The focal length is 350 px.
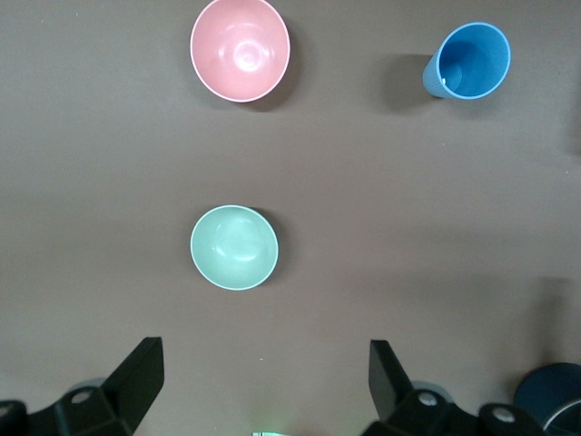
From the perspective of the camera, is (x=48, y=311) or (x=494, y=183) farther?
(x=48, y=311)

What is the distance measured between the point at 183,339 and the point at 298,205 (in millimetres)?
325

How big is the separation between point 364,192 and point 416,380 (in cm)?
35.2

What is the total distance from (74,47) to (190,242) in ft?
1.14

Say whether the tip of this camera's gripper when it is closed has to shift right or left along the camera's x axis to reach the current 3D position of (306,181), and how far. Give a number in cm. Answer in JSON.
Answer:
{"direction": "right", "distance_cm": 3.2}

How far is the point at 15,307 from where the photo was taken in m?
0.65

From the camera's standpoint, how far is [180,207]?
1.901 feet

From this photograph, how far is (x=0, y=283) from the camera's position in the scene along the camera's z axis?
0.64m

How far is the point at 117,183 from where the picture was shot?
22.75 inches

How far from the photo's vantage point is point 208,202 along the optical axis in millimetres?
574

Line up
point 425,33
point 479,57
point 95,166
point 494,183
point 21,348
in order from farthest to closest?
1. point 21,348
2. point 95,166
3. point 494,183
4. point 425,33
5. point 479,57

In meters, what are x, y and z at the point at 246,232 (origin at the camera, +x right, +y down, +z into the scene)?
(-0.076, 0.022, 0.577)

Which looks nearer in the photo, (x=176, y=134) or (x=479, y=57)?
(x=479, y=57)

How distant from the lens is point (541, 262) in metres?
0.56

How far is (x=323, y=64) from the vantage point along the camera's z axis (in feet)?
1.68

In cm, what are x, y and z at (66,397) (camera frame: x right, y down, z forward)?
(-6.8, 5.3, 10.4)

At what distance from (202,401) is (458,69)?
71.3 centimetres

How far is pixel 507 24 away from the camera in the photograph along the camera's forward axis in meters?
0.48

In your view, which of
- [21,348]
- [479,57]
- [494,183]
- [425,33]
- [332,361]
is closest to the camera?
[479,57]

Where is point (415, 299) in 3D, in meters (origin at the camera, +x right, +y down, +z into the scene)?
(0.204, 0.133, 0.585)

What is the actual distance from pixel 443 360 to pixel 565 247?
26.7 cm

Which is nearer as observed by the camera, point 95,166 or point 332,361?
point 95,166

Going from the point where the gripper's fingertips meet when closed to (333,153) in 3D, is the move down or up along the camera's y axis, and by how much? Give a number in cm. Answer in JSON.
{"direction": "up", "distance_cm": 16.0}

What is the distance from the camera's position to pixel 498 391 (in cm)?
61.3

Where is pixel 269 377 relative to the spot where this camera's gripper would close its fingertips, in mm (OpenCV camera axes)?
(-33, 230, 478)

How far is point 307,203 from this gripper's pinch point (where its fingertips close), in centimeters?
40.9

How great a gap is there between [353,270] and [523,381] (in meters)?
0.36
